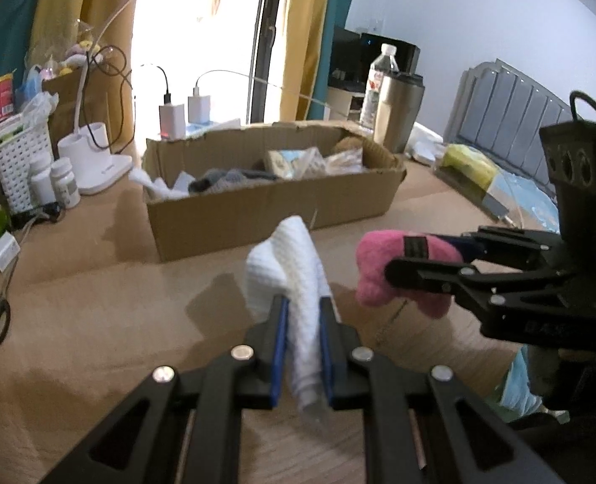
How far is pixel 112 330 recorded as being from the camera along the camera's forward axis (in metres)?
0.15

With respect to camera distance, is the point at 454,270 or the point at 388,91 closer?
the point at 454,270

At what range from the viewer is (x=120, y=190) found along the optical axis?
276mm

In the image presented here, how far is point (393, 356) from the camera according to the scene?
0.17 m

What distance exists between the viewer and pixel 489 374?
152 mm

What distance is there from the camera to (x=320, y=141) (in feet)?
1.08

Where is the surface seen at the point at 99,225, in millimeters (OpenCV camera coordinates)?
(-219, -17, 223)

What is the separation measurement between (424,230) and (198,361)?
279 millimetres

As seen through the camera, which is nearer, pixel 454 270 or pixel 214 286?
pixel 454 270

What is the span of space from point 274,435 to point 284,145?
0.30m

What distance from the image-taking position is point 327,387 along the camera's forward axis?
7.6cm

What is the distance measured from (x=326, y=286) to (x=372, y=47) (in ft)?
6.75

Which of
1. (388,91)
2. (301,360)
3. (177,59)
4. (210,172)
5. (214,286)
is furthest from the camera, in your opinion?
(177,59)

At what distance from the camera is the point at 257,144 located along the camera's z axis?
0.29 meters

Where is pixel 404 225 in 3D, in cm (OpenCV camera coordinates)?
(12.8, -1.9, 29.2)

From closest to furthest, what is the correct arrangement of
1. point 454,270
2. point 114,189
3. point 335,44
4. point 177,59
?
point 454,270, point 114,189, point 177,59, point 335,44

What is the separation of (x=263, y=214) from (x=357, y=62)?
1.91 meters

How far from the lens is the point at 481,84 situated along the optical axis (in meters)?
1.38

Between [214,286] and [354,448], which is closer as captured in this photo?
[354,448]

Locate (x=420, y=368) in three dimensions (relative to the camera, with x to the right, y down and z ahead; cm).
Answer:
(9.1, 9.5, 16.0)

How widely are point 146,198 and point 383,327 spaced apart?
20.3cm

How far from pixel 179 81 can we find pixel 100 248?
1204mm

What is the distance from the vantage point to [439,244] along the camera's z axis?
5.83 inches
